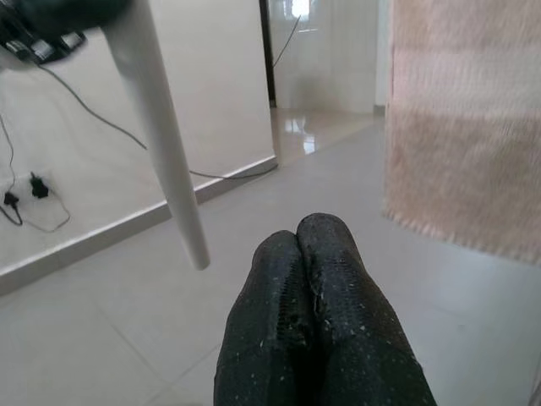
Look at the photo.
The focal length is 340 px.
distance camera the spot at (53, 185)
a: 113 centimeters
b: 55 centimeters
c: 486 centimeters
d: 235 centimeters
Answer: a
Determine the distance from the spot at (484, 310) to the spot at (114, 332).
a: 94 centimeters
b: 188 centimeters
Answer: a
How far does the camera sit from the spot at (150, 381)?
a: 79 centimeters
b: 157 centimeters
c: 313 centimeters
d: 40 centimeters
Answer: a
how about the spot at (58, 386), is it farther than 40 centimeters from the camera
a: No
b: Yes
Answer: b
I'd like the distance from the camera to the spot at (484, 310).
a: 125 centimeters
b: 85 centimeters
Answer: b
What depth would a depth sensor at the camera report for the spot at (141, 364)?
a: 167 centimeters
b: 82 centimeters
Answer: b
